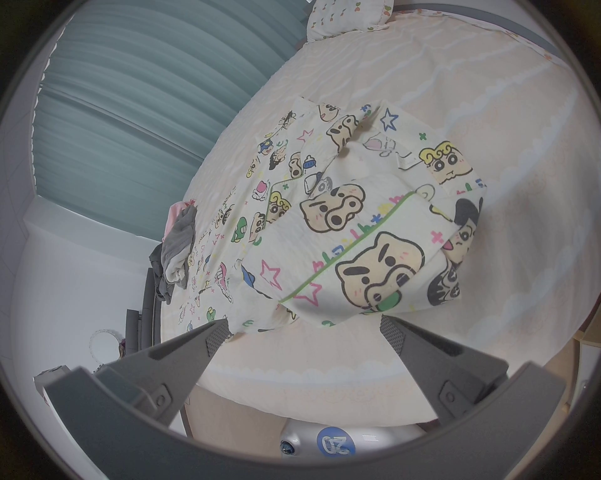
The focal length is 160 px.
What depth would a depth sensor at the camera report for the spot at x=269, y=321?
About 0.16 meters.
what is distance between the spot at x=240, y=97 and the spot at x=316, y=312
About 1.61 meters.
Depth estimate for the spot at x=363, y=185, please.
About 0.12 meters.
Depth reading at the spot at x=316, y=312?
About 0.11 meters.
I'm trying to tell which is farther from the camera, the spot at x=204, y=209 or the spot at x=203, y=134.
The spot at x=203, y=134.
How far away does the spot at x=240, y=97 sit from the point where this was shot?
About 1.02 meters.
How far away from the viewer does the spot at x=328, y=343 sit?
About 0.13 meters.
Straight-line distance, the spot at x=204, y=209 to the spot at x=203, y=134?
About 1.17 meters.
